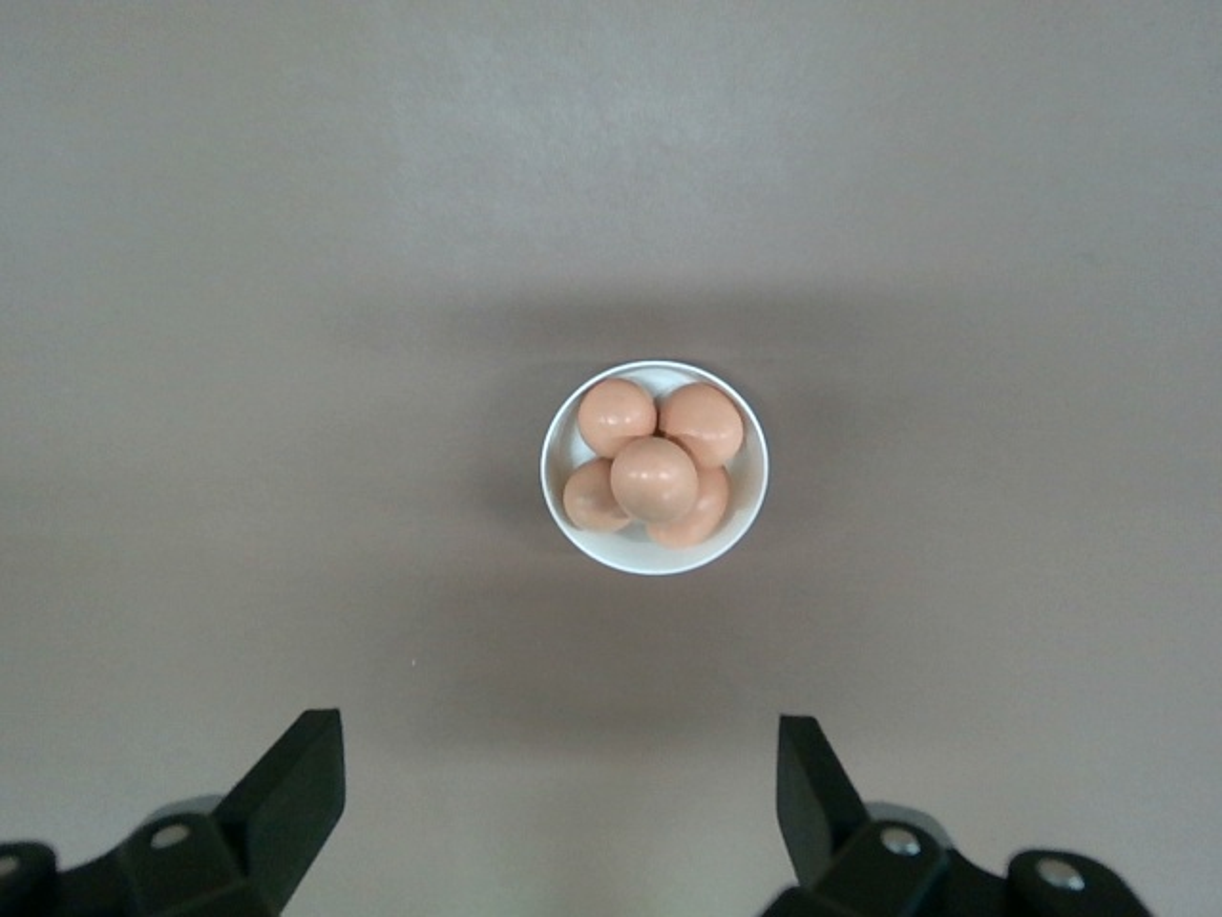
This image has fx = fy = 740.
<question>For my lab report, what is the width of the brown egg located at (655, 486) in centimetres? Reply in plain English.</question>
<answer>Somewhere near 4.2 centimetres.</answer>
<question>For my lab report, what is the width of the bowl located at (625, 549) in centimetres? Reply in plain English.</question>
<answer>Somewhere near 12.1 centimetres.</answer>
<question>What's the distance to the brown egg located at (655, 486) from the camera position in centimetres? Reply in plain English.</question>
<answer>That's 36.0 centimetres.</answer>
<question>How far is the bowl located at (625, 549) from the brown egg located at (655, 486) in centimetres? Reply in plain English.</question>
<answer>I get 6.7 centimetres.</answer>
